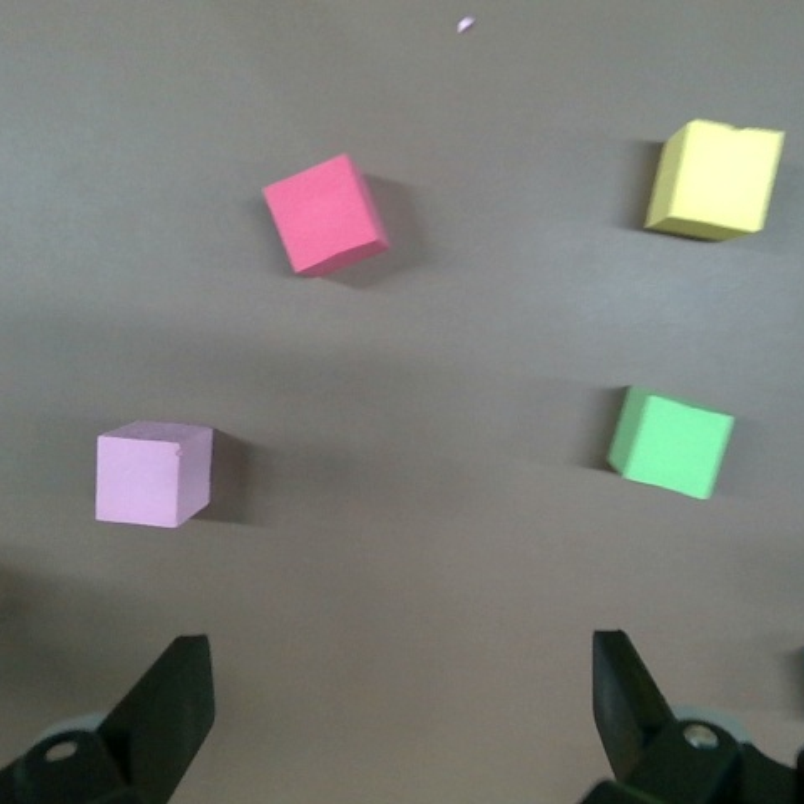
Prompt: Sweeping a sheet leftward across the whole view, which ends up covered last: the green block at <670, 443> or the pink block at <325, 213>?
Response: The pink block.

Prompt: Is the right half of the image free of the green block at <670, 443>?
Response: No.

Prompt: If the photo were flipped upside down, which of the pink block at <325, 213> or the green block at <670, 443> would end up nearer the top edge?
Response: The green block.

